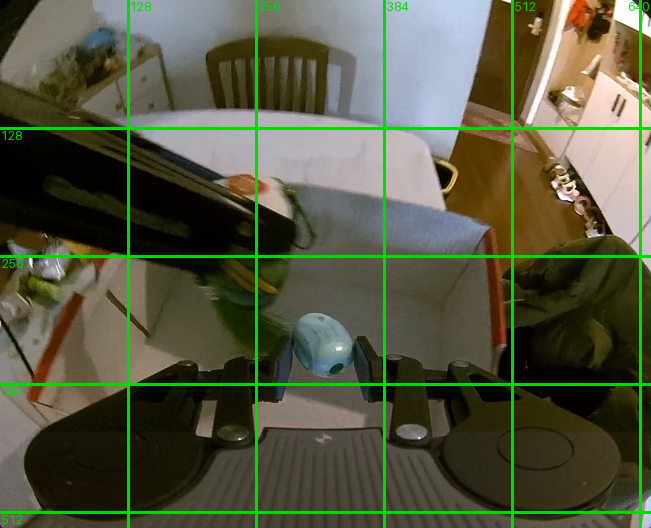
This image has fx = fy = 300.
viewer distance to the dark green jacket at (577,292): 40.6 centimeters
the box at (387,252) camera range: 25.5 centimeters
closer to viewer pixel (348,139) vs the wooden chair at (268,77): pixel (348,139)
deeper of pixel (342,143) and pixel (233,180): pixel (342,143)
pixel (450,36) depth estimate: 78.2 centimeters
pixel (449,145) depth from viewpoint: 118.2 centimeters
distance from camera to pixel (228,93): 100.7 centimeters
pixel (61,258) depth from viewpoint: 28.5 centimeters
